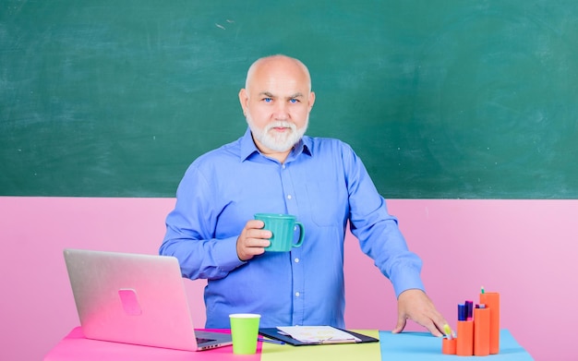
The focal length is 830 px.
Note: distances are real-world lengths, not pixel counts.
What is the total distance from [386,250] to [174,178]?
1.30 metres

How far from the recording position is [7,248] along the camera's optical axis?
3555 millimetres

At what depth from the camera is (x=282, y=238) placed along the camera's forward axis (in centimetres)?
211

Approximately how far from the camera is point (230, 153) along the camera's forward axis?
268 cm

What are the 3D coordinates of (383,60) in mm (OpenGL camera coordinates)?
(390, 495, -3414)

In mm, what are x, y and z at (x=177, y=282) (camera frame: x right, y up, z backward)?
(-236, -216, -1760)

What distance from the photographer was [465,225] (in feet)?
11.2

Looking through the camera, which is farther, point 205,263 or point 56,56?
point 56,56

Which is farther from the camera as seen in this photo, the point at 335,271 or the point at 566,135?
the point at 566,135

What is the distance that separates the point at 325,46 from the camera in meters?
3.43

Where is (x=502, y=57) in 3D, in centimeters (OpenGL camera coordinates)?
(87, 50, -339)

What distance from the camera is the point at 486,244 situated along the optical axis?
11.2 ft

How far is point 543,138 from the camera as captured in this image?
133 inches

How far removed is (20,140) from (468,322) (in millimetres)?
2365

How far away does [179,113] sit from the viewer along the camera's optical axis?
3.48 m

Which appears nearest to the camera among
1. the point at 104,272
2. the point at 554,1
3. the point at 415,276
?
the point at 104,272

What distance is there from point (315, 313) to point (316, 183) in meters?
0.42

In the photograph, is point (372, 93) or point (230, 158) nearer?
point (230, 158)

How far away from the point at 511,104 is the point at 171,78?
4.64ft

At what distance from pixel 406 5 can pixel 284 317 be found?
5.01 feet

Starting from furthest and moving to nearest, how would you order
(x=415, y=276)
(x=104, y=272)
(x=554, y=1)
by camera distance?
1. (x=554, y=1)
2. (x=415, y=276)
3. (x=104, y=272)

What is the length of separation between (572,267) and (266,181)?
1.49m

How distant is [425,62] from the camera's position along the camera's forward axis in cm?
340
